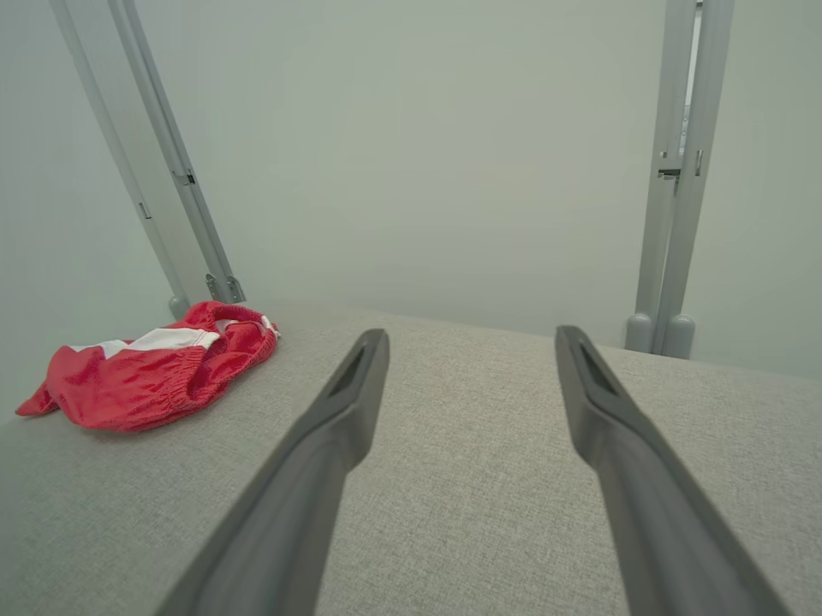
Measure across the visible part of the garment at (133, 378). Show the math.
Real size ≈ 26.8 cm
Endpoints: (21, 415), (278, 333)
Apparent size = √((278 − 21)² + (415 − 333)²) = 270 px
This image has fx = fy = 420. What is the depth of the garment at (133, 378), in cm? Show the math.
Depth = focal length × real size ÷ apparent size = 420 × 26.8 ÷ 270 = 41.7 cm
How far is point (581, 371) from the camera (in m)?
0.09
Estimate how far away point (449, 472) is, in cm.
29.5
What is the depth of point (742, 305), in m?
0.60
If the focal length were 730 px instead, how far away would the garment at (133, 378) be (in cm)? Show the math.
Depth = focal length × real size ÷ apparent size = 730 × 26.8 ÷ 270 = 72.5 cm
